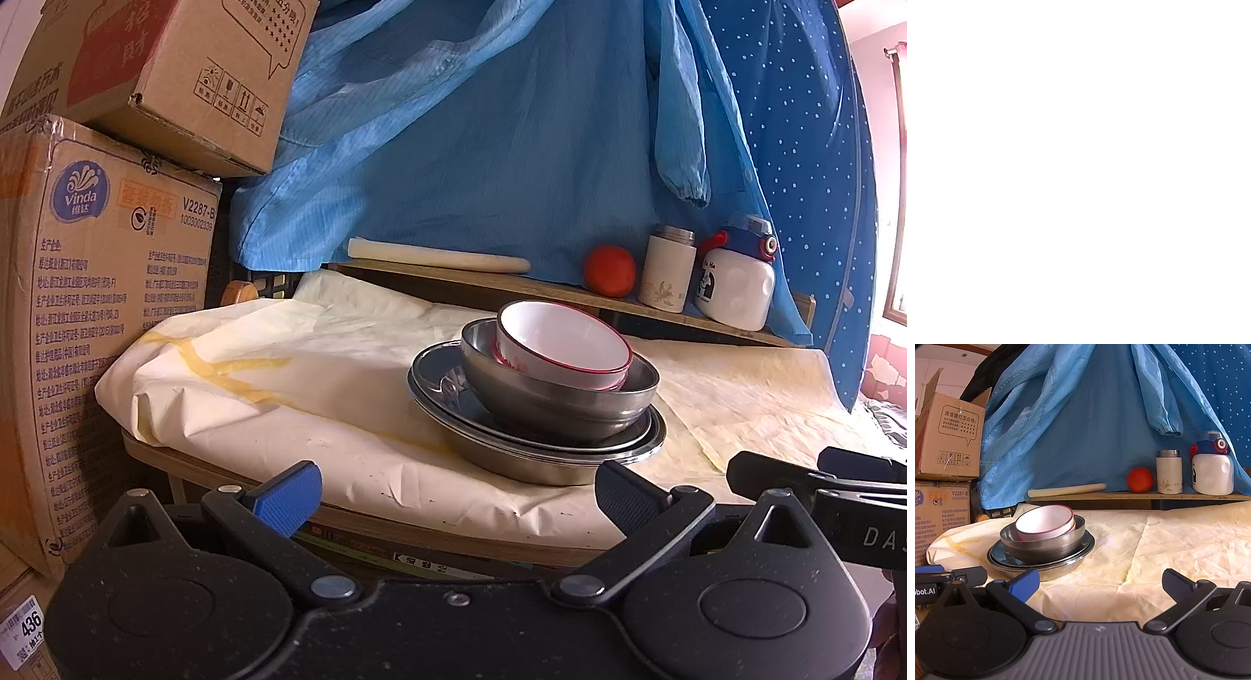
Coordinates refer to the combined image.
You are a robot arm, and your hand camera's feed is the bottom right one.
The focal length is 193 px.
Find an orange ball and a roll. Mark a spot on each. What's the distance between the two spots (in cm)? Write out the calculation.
Orange ball: at (1140, 479), depth ~ 48.1 cm
Roll: at (1067, 489), depth ~ 55.3 cm
Gap across the image ~ 19.8 cm
Depth gap = 55.3 - 48.1 = 7.2 cm
Total distance = sqrt(gap across the image**2 + depth gap**2) = sqrt(19.8**2 + 7.2**2) = 21.1 cm
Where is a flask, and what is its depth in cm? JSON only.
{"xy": [1169, 471], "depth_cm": 44.0}
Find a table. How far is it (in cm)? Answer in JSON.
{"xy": [1202, 540], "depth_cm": 31.9}
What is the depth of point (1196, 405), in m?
0.417
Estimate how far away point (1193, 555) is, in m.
0.268
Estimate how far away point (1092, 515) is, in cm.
53.6
